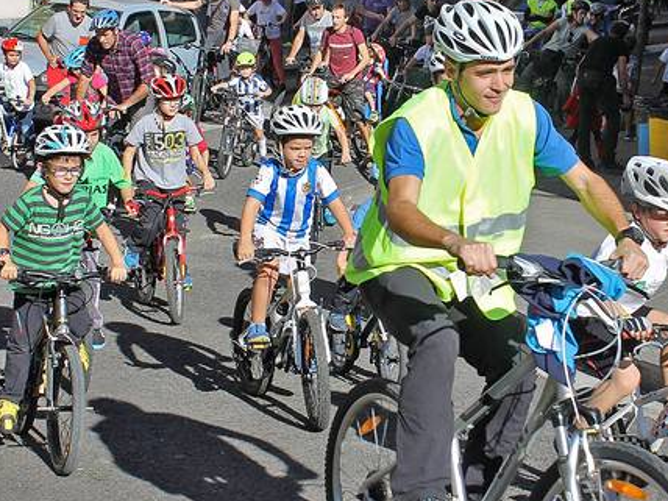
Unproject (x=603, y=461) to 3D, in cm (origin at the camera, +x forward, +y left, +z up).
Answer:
(502, -78, -61)

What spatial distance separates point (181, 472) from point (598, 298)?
3.51m

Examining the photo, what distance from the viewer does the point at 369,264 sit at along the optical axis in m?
5.87

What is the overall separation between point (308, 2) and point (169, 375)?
40.6 feet

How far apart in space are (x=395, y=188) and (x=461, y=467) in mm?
951

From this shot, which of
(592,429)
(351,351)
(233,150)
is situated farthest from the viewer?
(233,150)

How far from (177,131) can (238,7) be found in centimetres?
1073

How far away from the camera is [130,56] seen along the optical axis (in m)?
16.5

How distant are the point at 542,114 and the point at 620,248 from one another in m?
0.75

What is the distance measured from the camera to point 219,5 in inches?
917

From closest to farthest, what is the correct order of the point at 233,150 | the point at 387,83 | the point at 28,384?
the point at 28,384 < the point at 233,150 < the point at 387,83

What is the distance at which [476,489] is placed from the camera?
5.78 m

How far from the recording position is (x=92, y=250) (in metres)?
11.3

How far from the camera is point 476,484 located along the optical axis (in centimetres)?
578

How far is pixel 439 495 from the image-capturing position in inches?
217

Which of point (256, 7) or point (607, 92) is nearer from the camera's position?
point (607, 92)

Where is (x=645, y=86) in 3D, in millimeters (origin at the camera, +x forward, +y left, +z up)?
(30020, -5438, 2862)

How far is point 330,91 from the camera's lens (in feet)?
63.3

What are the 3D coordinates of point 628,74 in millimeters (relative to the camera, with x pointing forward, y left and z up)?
(21938, -3754, 2251)

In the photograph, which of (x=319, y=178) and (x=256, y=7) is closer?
(x=319, y=178)

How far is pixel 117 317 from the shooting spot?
1195cm

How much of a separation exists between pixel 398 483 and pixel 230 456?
3.07 meters

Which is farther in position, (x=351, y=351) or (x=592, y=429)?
(x=351, y=351)
